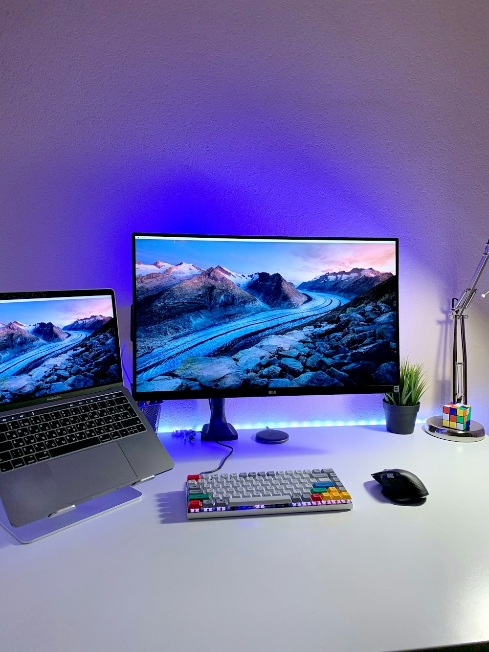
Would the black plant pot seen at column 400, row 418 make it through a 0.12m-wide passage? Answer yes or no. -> Yes
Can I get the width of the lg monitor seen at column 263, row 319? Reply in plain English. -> 0.60m
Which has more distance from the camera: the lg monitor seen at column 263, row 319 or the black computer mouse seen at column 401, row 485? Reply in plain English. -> The lg monitor lies farther out.
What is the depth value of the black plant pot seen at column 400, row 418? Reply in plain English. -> I'd say 1.63m.
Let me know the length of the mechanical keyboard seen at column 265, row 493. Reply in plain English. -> I'd say 0.30m.
